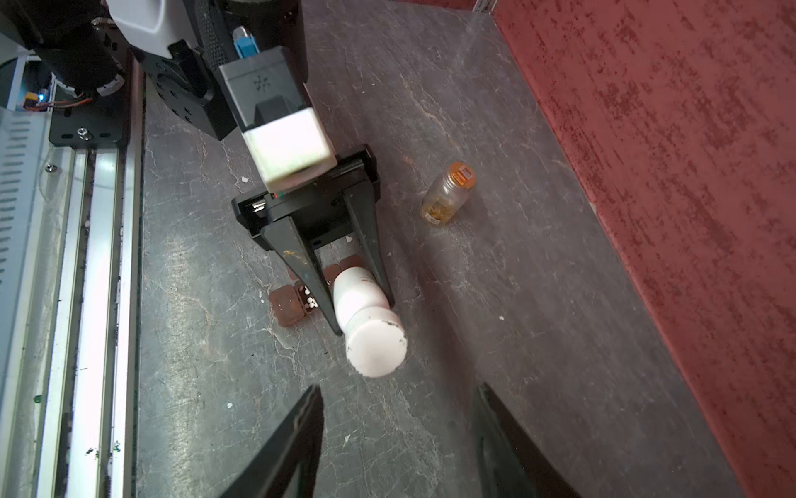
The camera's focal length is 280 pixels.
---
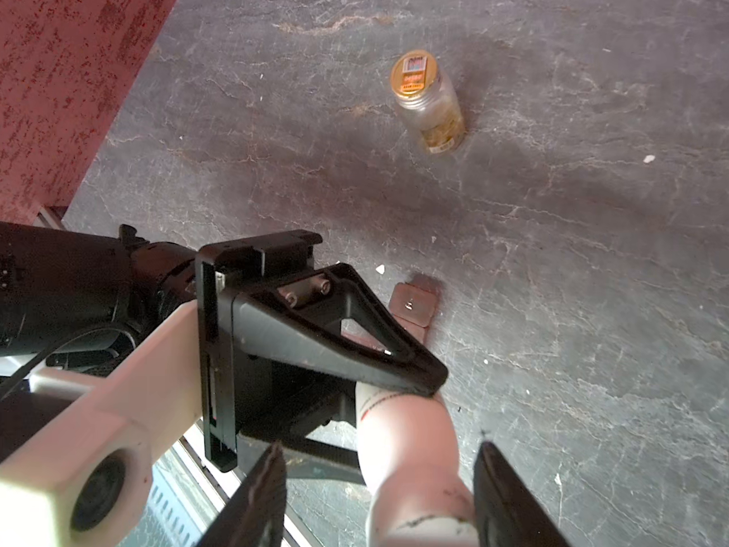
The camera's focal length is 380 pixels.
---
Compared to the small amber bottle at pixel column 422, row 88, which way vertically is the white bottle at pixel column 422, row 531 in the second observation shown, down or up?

down

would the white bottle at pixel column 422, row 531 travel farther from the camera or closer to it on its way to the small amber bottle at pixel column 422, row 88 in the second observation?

farther

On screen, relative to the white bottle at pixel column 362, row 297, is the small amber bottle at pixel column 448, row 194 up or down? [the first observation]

up

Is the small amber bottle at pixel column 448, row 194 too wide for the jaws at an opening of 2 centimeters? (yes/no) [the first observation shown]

yes

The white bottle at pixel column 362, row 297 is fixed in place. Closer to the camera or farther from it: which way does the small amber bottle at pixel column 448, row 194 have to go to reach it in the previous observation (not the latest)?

closer

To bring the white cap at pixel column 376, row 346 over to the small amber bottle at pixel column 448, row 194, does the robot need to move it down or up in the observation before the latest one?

up

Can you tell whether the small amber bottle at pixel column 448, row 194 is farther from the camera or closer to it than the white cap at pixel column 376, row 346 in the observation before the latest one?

farther

